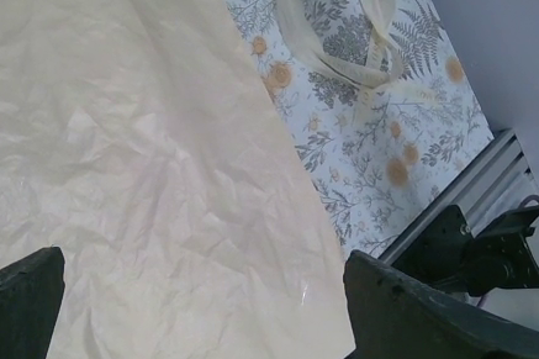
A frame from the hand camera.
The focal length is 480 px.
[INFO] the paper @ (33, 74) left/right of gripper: left
